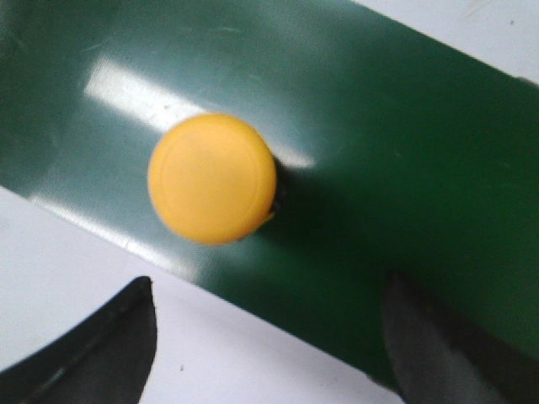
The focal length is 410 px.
Question: How should I move — left/right, up/down — so the gripper aims at the yellow button in centimetres?
Answer: About 1.7cm left and 3.7cm up.

Question: Looking down the gripper's axis, how far ahead of the tips is the yellow button in centimetres?
Answer: Estimated 0.6cm.

